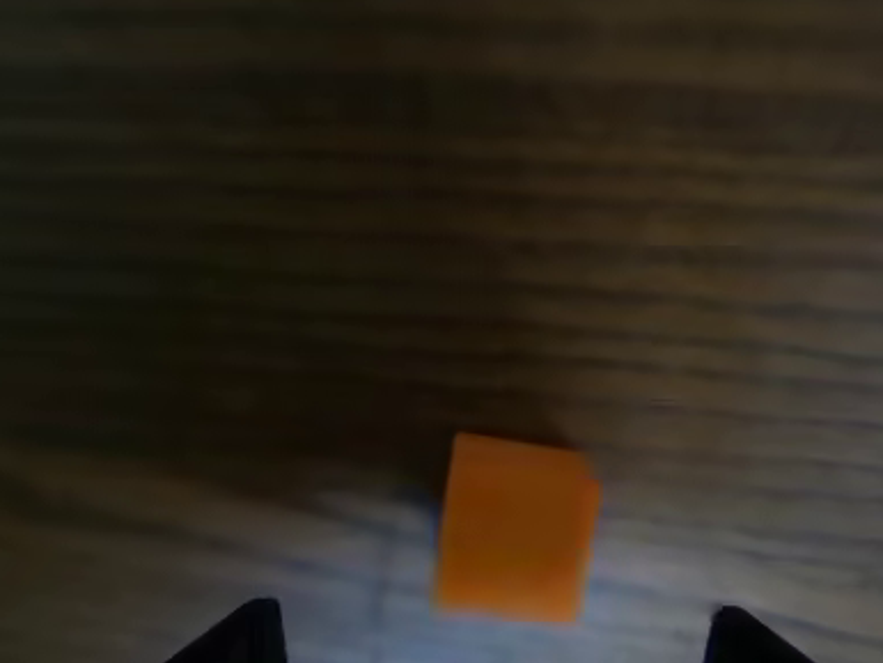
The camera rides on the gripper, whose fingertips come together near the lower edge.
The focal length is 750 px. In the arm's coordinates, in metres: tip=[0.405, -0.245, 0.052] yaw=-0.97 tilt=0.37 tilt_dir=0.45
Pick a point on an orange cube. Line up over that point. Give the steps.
Orange cube: at (519, 487)
Going straight down, the gripper lands at: (480, 554)
Offset right in the image ≈ 0.006 m
Offset up in the image ≈ 0.013 m
Image right, in the arm's axes = (cos(yaw), sin(yaw)) = (cos(-0.97), sin(-0.97)) = (0.565, -0.825)
Image up, in the arm's axes = (-sin(yaw), cos(yaw)) = (0.825, 0.565)
Move = offset right · image right + offset up · image up = 0.006 · (0.565, -0.825) + 0.013 · (0.825, 0.565) = (0.014, 0.002) m
Goal = tip + move = (0.405, -0.245) + (0.014, 0.002) = (0.419, -0.243) m
Length of the move = √(0.014² + 0.002²) = 0.014 m
Lined up already (within 0.02 m)? 0.014 < 0.02, so yes
